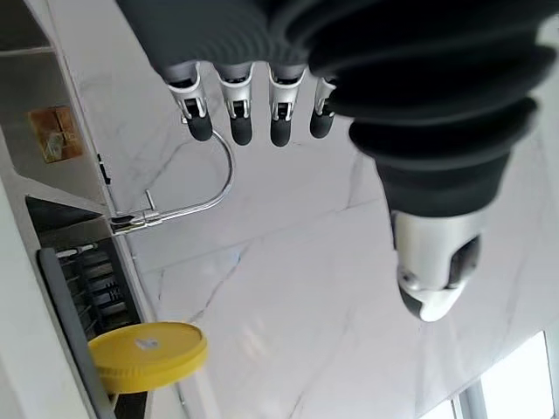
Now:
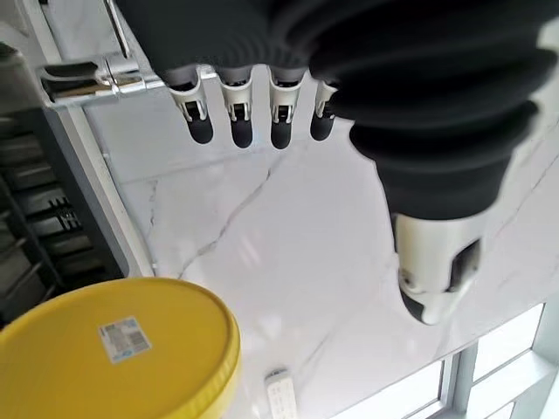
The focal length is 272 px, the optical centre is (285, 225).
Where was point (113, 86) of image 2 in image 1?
[145, 223]
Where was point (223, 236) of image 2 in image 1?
[208, 306]
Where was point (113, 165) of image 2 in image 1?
[138, 262]
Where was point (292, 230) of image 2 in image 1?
[260, 297]
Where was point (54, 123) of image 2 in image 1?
[114, 243]
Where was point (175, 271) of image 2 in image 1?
hidden
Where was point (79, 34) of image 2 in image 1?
[125, 194]
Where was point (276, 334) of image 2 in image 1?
[255, 388]
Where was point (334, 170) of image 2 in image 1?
[286, 252]
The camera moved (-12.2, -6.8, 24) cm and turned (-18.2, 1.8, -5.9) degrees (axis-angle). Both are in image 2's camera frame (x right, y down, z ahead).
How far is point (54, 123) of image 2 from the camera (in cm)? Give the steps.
Same point in image 1: (114, 243)
Lens distortion: small
Without the rotation = (114, 243) rotated by (18.2, -1.8, 5.9) degrees = (98, 135)
Shift in x = 98 − 54 = 44 px
Pixels from centre = 98 − 285 = -187 px
Depth = (focal length × move right − pixels from centre × move ahead) ÷ shift = (272 × (-12.2) − (-187) × 24) ÷ 44 = (-3318.4 − (-4488)) ÷ 44 = 1169.6 ÷ 44 = 26.6 cm
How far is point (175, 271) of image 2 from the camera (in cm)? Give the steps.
Same point in image 1: hidden, so can't triangulate
Depth by eye ≈ 50.3 cm
